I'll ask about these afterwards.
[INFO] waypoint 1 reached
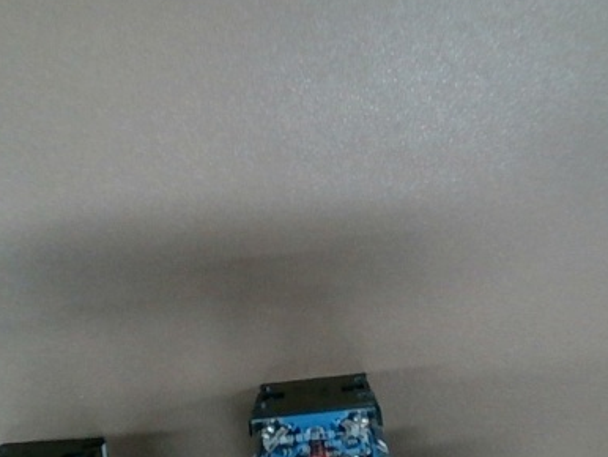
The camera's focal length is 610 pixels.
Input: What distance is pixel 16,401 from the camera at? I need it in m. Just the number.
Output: 0.185
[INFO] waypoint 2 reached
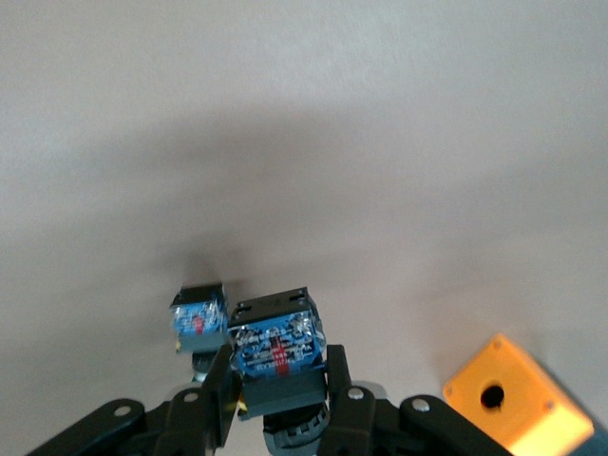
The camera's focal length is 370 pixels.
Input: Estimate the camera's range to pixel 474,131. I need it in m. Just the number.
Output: 0.244
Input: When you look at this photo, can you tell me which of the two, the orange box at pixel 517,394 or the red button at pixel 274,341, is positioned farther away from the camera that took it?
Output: orange box
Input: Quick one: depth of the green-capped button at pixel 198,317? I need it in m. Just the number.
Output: 0.258
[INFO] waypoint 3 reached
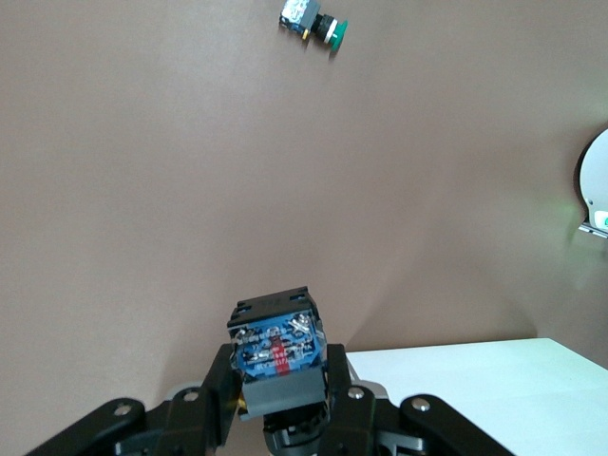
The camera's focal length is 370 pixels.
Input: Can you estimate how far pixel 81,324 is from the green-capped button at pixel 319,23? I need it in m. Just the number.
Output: 0.487
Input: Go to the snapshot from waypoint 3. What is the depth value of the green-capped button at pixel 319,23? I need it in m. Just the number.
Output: 0.440
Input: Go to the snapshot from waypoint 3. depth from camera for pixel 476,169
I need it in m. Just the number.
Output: 0.540
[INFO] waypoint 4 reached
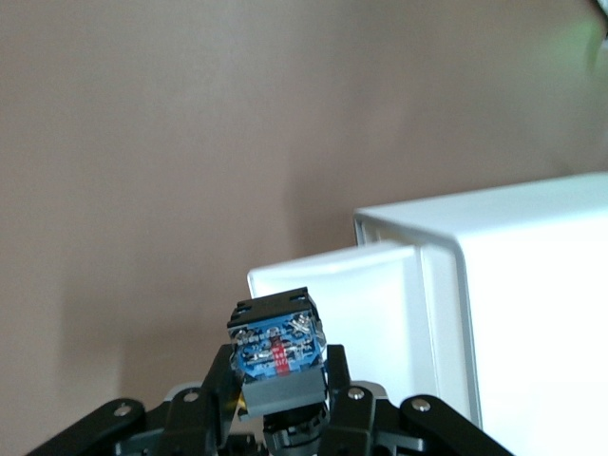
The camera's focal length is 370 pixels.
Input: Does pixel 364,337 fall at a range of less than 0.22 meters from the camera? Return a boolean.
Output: false
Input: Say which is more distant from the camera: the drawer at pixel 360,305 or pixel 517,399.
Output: drawer at pixel 360,305
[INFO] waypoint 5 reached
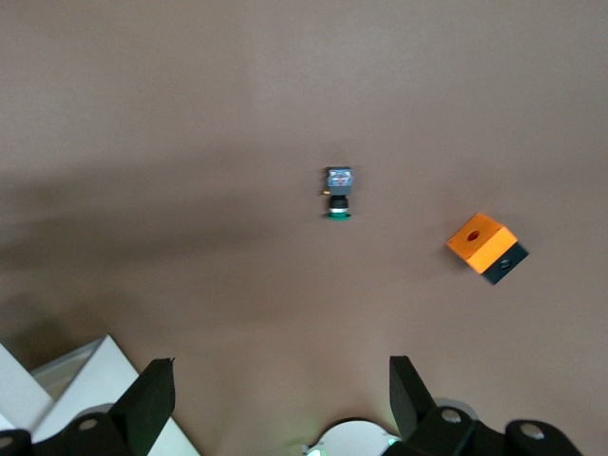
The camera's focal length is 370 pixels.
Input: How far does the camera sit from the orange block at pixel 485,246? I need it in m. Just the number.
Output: 0.531
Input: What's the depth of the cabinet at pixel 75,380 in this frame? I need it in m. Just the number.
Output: 0.511
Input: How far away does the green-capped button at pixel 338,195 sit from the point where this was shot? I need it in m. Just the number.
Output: 0.543
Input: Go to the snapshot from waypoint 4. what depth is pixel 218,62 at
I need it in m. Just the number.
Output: 0.461
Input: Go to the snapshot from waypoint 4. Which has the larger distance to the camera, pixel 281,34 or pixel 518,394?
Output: pixel 281,34
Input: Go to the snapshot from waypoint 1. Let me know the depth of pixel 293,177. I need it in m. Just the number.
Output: 0.177
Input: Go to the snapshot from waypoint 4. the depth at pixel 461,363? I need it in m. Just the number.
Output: 0.295
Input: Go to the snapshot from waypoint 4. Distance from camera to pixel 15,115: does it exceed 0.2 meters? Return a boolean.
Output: true
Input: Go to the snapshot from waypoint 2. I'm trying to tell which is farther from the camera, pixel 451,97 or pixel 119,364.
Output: pixel 119,364
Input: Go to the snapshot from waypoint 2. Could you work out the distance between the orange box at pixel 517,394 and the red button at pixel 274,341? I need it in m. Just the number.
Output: 0.213
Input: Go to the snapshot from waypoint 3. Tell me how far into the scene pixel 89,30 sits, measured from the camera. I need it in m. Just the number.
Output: 0.417
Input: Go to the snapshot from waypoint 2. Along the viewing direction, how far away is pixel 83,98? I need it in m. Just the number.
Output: 0.230
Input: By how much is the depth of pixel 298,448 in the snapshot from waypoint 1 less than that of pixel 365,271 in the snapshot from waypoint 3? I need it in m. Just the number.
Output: 0.380
